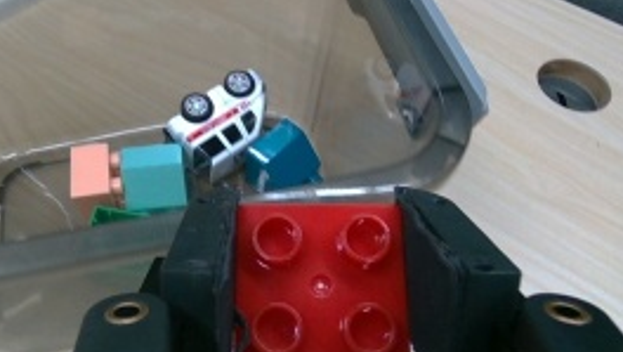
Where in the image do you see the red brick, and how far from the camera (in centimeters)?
[324, 289], 9.4 centimeters

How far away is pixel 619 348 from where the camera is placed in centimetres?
6.3

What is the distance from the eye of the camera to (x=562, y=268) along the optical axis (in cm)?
28.9

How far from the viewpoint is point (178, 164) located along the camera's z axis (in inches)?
10.19

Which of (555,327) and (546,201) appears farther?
(546,201)

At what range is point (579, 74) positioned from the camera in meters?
0.39

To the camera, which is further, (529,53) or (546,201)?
(529,53)

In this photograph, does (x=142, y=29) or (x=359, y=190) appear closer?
(x=359, y=190)

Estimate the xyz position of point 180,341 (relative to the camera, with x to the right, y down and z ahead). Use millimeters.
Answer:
(-19, 24, 72)

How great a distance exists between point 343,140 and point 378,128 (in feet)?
0.15

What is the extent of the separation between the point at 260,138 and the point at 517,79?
199 mm

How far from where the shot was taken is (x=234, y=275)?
88 millimetres

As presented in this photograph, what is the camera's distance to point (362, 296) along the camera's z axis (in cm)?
9.4

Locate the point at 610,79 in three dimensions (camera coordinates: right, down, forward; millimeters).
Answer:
(208, -67, 376)

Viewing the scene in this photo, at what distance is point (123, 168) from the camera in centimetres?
26.1

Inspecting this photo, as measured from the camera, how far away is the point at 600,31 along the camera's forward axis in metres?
0.41

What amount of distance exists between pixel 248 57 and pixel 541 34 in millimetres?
230

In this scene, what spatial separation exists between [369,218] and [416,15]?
0.13 metres
